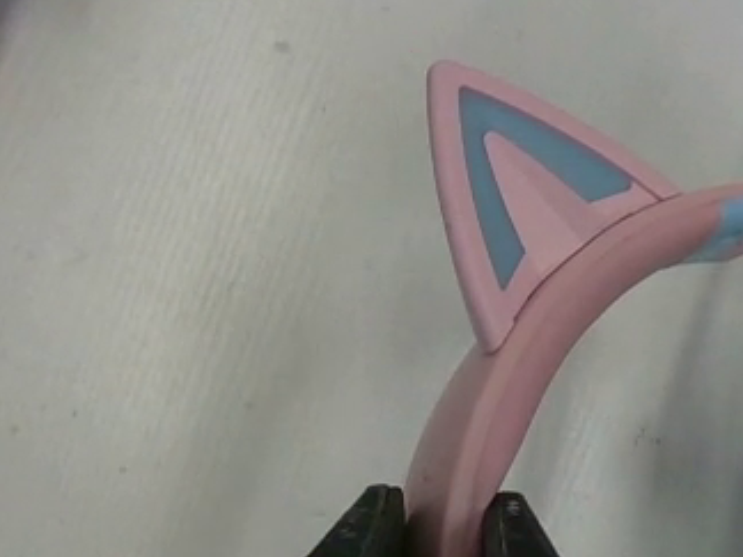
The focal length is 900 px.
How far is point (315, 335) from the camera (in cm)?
26.6
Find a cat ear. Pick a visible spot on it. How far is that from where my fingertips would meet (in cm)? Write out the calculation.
Where the fingertips would meet: pixel (443, 511), depth ~ 14.9 cm
Cat ear: pixel (530, 182), depth ~ 15.7 cm
Forward = object depth - fingertip depth = 15.7 - 14.9 = 0.8 cm
Right of the fingertips ~ 1.5 cm
Down from the fingertips ~ -5.7 cm
Straight-line distance = sqrt(forward**2 + right**2 + down**2) = sqrt(0.8**2 + 1.5**2 + (-5.7)**2) = 5.9 cm
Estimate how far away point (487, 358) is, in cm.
14.7
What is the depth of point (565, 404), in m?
0.288
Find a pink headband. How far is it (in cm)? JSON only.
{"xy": [551, 250], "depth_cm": 15.5}
